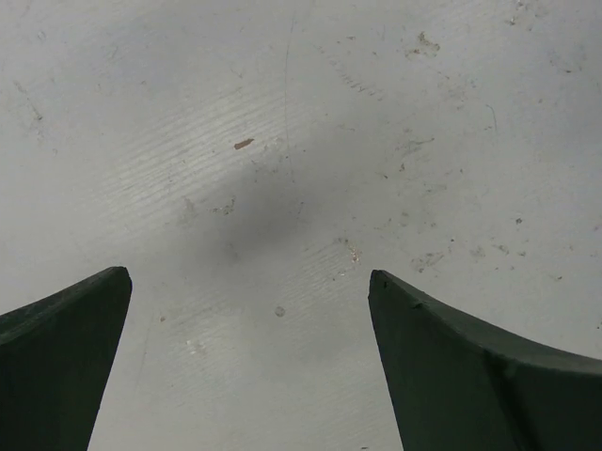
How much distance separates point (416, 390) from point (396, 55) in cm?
21.0

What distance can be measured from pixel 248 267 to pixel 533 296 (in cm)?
19.3

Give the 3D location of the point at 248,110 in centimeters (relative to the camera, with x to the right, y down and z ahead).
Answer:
(-3.2, -7.0, 24.7)

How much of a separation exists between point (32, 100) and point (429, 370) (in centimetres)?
25.6

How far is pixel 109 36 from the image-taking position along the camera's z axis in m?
0.23

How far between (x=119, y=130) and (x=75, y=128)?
0.088 feet

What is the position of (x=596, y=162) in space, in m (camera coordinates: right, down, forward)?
(0.190, -0.041, 0.280)

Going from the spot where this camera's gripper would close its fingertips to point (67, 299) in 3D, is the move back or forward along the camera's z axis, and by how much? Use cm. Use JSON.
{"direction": "back", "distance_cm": 4.6}

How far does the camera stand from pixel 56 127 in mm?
233

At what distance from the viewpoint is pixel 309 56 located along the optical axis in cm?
24.8

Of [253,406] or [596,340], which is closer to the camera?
[253,406]

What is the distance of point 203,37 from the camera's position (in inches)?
9.36

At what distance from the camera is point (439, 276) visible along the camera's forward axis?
0.28 meters

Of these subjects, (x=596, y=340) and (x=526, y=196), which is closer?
(x=526, y=196)

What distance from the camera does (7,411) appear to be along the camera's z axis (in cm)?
7.4

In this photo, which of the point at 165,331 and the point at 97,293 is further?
the point at 165,331

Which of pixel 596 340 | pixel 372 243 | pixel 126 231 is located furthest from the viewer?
pixel 596 340

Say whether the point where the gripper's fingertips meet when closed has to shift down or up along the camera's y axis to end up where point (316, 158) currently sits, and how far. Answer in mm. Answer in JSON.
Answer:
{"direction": "up", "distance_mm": 60}

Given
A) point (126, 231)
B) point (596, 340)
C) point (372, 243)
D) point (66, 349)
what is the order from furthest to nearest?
1. point (596, 340)
2. point (372, 243)
3. point (126, 231)
4. point (66, 349)

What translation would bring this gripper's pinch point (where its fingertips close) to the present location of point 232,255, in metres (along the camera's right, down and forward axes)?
(-0.024, 0.000, 0.109)

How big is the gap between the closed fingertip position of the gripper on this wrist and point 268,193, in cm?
11.4

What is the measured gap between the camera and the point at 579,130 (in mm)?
275

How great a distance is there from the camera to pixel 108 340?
12.4cm

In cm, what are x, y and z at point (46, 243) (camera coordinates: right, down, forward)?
(-16.0, 1.1, 24.1)

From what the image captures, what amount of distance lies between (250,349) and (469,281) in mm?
152

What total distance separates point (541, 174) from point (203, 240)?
0.22 meters

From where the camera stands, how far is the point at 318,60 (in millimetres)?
249
